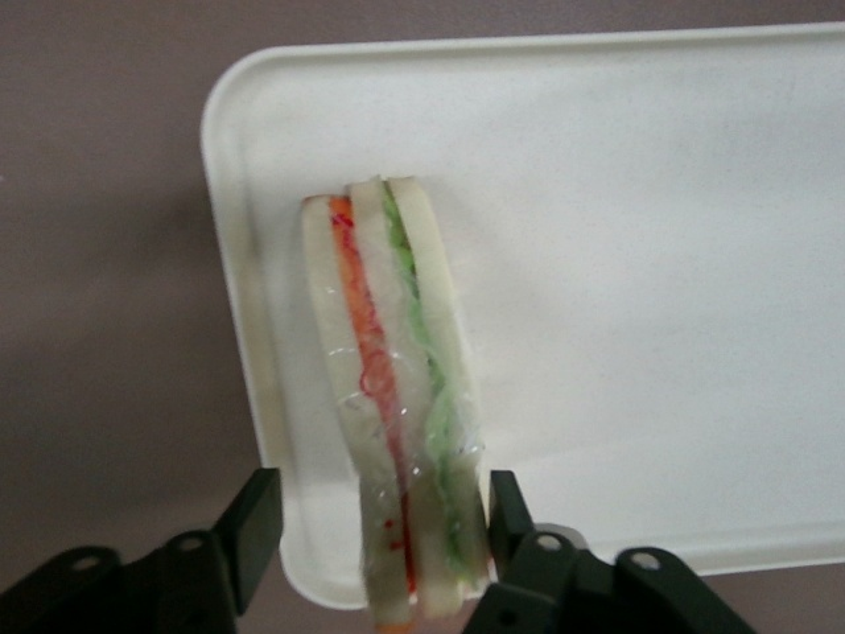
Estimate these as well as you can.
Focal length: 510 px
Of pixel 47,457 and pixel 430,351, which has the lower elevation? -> pixel 47,457
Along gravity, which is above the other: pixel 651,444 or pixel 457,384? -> pixel 457,384
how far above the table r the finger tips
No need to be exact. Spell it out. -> eight centimetres
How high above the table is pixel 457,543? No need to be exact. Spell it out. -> ten centimetres
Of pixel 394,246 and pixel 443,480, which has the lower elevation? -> pixel 394,246
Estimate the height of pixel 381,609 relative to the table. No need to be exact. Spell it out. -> eleven centimetres
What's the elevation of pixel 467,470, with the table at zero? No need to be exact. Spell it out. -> ten centimetres
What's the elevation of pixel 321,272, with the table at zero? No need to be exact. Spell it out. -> six centimetres
